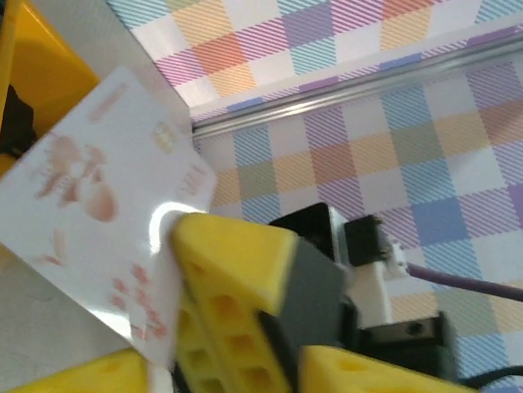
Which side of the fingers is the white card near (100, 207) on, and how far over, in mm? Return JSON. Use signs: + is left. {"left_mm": 32}
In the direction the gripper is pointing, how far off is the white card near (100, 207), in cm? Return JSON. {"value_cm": 2.3}
